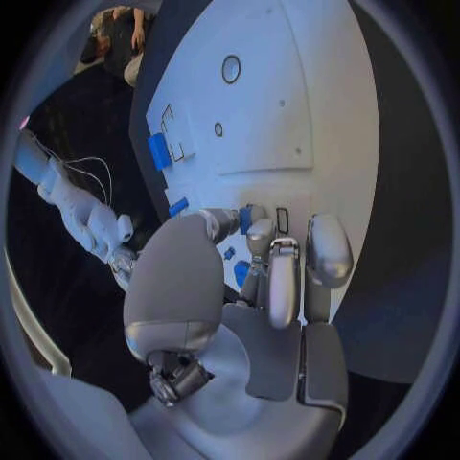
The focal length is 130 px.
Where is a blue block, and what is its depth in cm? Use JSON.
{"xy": [158, 149], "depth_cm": 22.8}
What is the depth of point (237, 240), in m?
0.213
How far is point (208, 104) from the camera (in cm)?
12.3
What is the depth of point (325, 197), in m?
0.091
